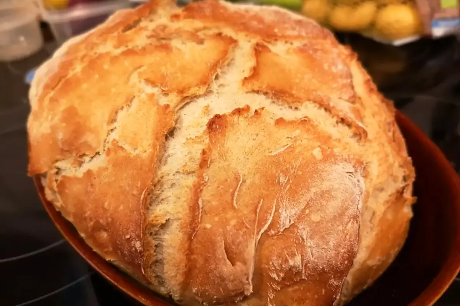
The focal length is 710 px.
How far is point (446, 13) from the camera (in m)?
0.940
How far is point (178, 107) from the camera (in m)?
0.656
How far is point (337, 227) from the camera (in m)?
0.621
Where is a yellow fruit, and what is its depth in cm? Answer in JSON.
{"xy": [398, 21], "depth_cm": 93.4}
